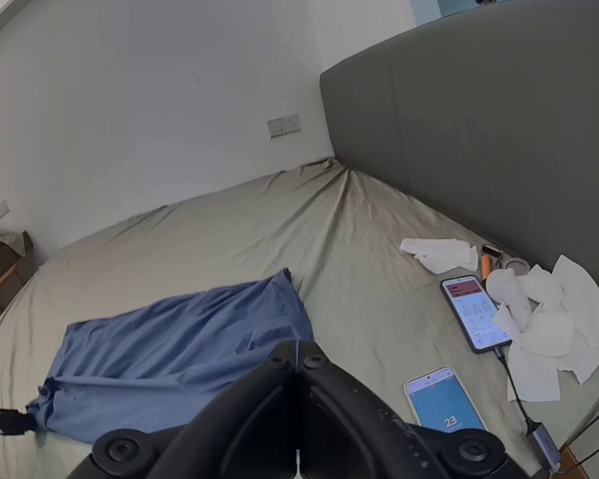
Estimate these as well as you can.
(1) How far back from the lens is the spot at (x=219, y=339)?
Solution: about 417 millimeters
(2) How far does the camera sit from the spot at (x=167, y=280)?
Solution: about 644 millimeters
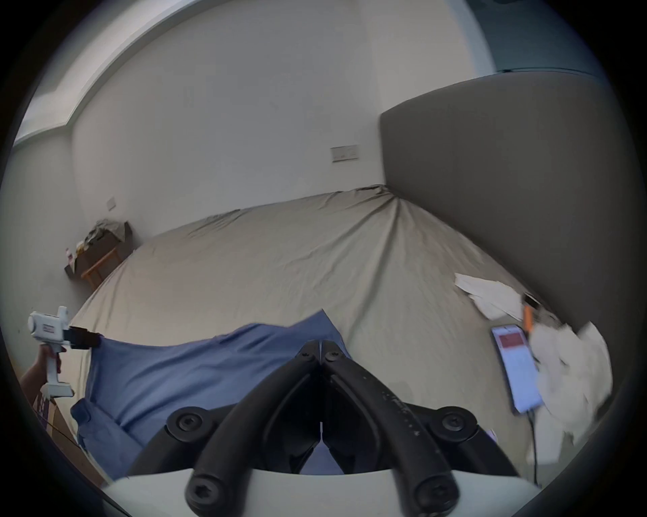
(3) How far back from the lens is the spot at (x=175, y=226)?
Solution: about 1251 millimeters
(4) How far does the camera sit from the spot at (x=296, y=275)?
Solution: about 487 millimeters
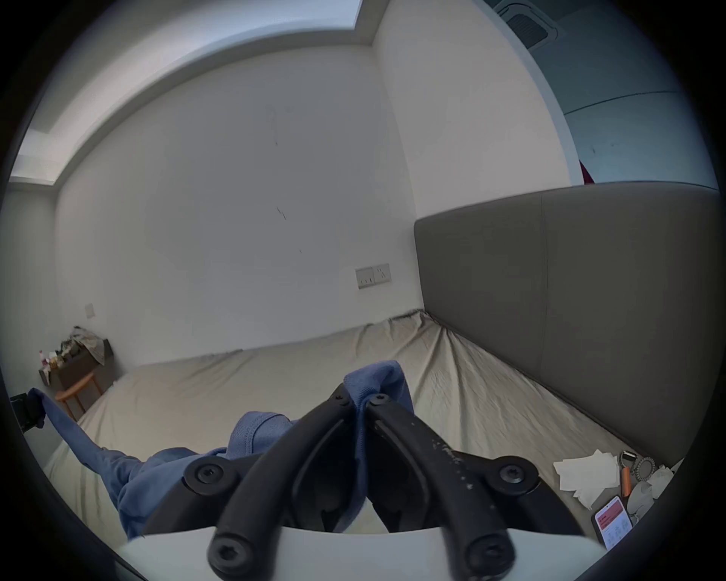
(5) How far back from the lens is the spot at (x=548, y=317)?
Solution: about 380 millimeters
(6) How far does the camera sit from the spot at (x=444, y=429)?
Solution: about 403 millimeters
